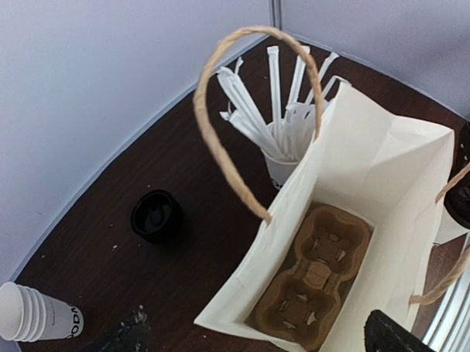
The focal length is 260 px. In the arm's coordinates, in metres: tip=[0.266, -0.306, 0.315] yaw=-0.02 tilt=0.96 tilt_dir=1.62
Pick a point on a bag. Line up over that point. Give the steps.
Bag: at (375, 164)
Going straight down, the gripper lands at: (276, 331)
Error right in the image ~ 0.111 m
Error up in the image ~ 0.149 m
Image right, in the arm's axes = (cos(yaw), sin(yaw)) = (cos(-0.02), sin(-0.02)) = (1.000, -0.020)
Image up, in the arm's axes = (-sin(yaw), cos(yaw)) = (0.020, 1.000)
Move = error right * image right + error up * image up = 0.111 * (1.000, -0.020) + 0.149 * (0.020, 1.000) = (0.114, 0.147) m
New position = tip + move = (0.266, -0.306) + (0.114, 0.147) = (0.380, -0.159) m
Length of the move = sqrt(0.114**2 + 0.147**2) = 0.186 m
Lined up already (within 0.02 m)? 0.186 >= 0.02, so no
